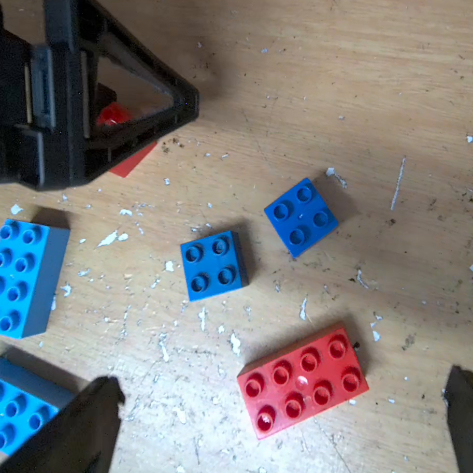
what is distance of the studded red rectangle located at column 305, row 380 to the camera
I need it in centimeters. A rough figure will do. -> 18
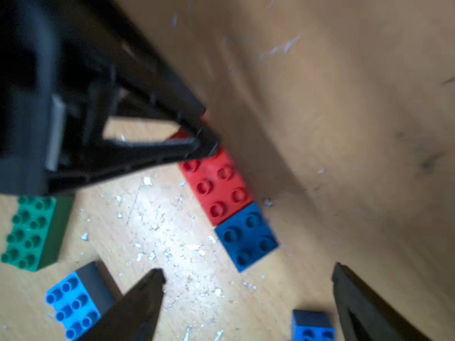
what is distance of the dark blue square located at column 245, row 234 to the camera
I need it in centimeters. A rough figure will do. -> 12
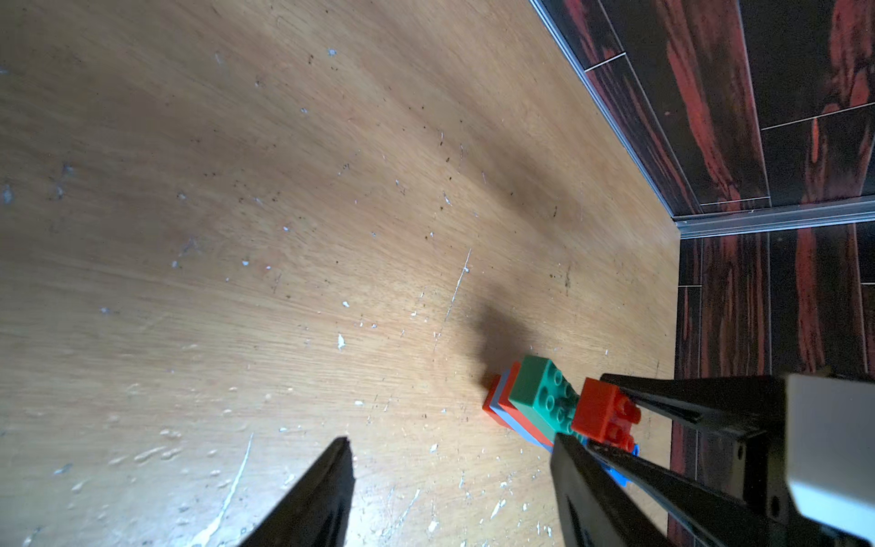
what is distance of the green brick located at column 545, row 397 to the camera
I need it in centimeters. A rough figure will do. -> 19
